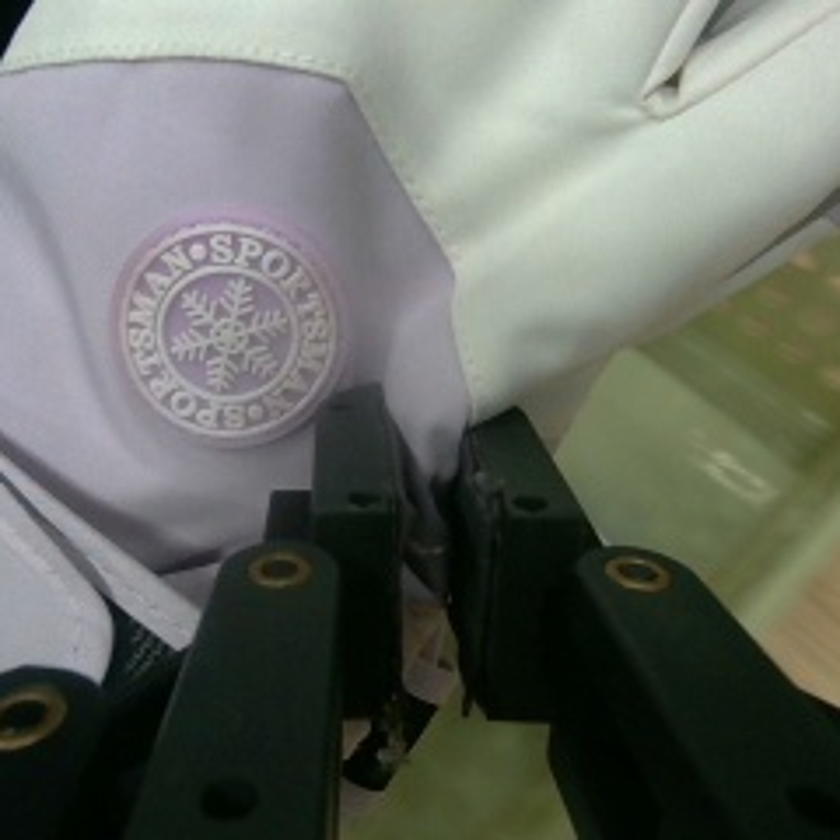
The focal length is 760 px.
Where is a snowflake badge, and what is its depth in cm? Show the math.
Position in the image: (229, 330)
Opposite edges: (229, 218), (229, 439)
Size in the image = 439 - 218 = 221 px
True size: about 2.7 cm
Distance = focal length * true size / size in the image = 760 * 2.7 / 221 = 9.3 cm
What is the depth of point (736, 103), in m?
0.09
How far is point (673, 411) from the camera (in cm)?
26.6
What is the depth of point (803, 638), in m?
0.23
